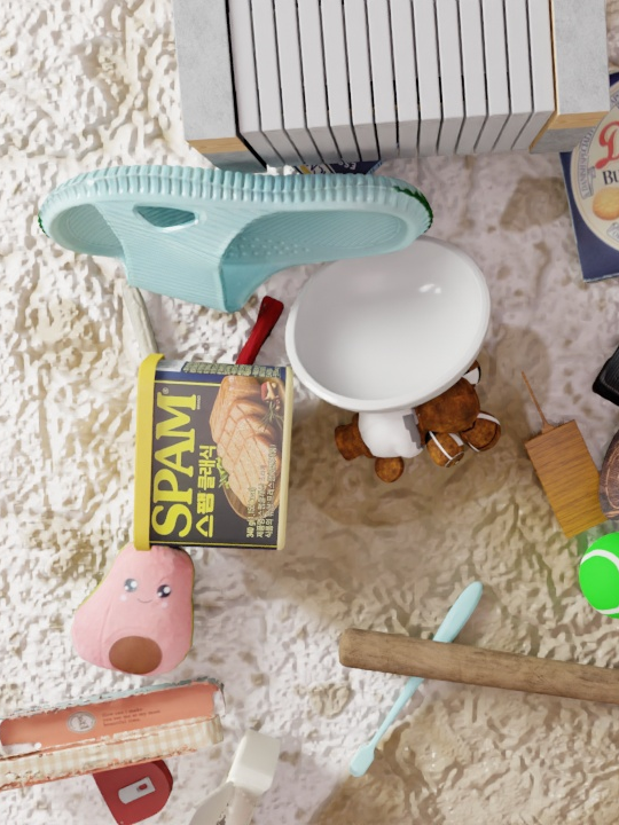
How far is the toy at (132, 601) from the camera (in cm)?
78.9
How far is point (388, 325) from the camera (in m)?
0.735
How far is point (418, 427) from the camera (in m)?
0.746
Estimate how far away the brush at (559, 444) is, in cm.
80.4
